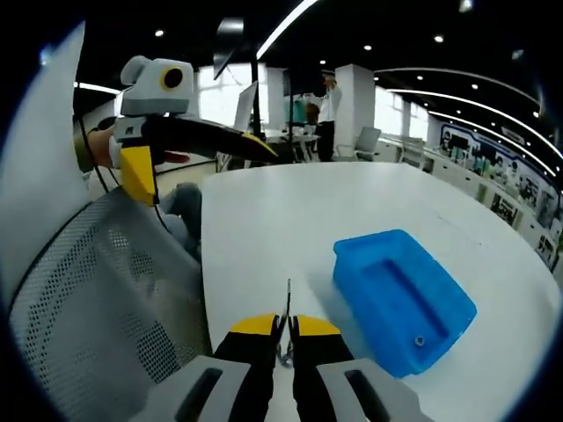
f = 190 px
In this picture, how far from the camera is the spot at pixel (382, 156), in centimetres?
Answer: 264.0 cm
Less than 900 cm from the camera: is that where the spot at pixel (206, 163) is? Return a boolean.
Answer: true
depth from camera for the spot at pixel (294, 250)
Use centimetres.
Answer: 27.9 cm
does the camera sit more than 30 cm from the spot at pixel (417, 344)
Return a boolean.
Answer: false
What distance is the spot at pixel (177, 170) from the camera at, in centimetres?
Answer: 358.3 cm
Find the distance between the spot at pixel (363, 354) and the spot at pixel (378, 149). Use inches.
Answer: 128.4 in
